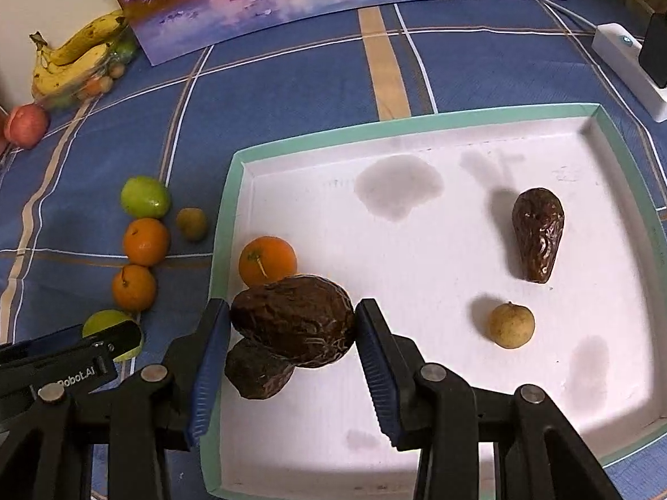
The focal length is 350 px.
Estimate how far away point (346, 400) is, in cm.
17.4
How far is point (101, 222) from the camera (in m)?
0.309
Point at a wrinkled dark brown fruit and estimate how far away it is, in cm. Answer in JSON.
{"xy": [301, 316], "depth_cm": 10.5}
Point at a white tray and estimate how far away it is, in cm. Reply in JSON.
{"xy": [398, 211], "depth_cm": 21.8}
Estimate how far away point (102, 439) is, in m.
0.061
